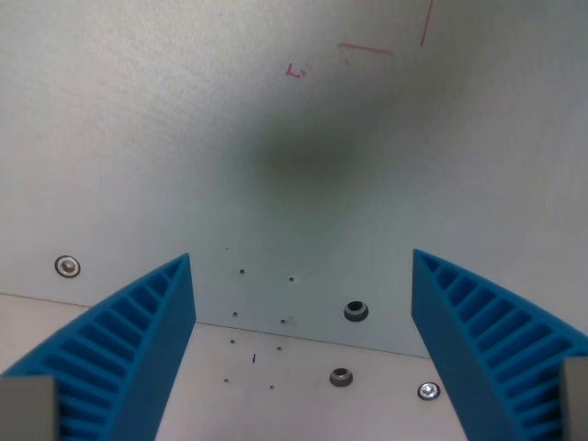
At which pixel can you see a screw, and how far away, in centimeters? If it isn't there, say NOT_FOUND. (67, 266), 30.8 centimeters
